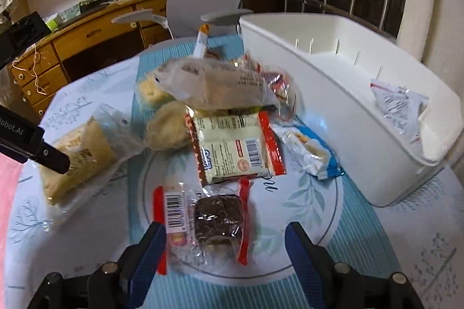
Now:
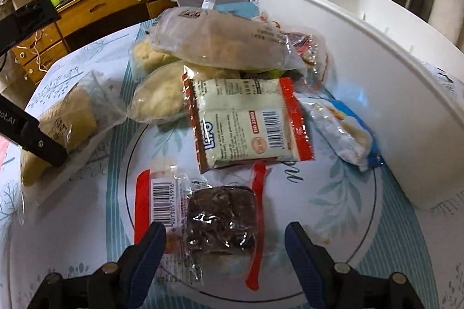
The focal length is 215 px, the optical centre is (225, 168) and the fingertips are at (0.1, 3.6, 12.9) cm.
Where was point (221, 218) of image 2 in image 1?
[218, 216]
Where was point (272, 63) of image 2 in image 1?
[252, 102]
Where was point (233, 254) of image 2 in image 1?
[228, 242]
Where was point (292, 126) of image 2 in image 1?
[268, 150]
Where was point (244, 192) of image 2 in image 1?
[234, 198]
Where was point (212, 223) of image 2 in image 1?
[212, 220]
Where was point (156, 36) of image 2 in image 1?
[165, 85]
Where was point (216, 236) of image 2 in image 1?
[215, 229]
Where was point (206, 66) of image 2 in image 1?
[204, 109]
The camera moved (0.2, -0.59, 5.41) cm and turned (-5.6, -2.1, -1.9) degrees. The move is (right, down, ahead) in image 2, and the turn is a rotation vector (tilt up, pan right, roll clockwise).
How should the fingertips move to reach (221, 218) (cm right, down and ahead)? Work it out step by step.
In image 1: (218, 216)
Lens distortion: small
Without the rotation = (218, 216) rotated by (5.6, 2.1, 1.9) degrees = (225, 194)
Shift in y = 194 - 218 = -24 px
Pixels from centre = 194 - 168 = 26 px
Depth = (focal length × move down - pixels from centre × move ahead) / shift = (215 × (-0.59) - 26 × 5.41) / (-24) = (-126.85 - 140.66) / (-24) = -267.51 / (-24) = 11.1 cm
Right of the camera = (x - centre x) × depth / focal length = (221 - 225) × 11.1 / 215 = -0.2 cm
Down from the camera = (y - centre y) × depth / focal length = (218 - 168) × 11.1 / 215 = 2.6 cm
From the fingertips = (right, down, depth) - fingertips = (-0.2, 2.6, 11.1) - (0.1, 3.6, 12.9) = (-0.3, -1.0, -1.8) cm
Is that point where the fingertips would close? maybe
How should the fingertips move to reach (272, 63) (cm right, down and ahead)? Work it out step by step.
In image 1: (252, 102)
Lens distortion: too large to triangulate
Depth by eye ≈ 14.9 cm
Right of the camera ≈ 3.7 cm
Down from the camera ≈ -8.1 cm
From the fingertips = (right, down, depth) - fingertips = (3.7, -8.1, 14.9) - (0.1, 3.6, 12.9) = (3.6, -11.7, 2.0) cm
Is that point where the fingertips would close? no
